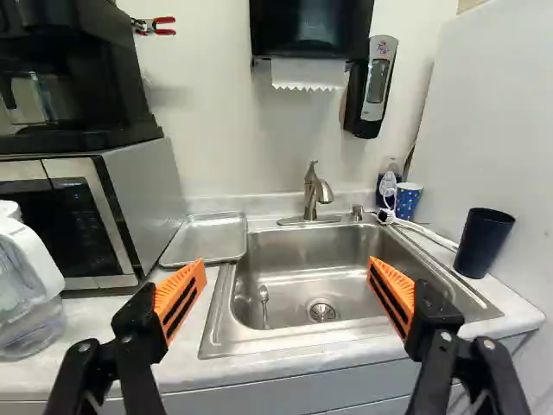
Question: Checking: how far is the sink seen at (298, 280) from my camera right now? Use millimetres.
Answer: 807 mm.

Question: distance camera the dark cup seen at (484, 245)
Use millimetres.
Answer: 482 mm.

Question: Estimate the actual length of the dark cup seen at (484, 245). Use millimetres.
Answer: 180 mm.

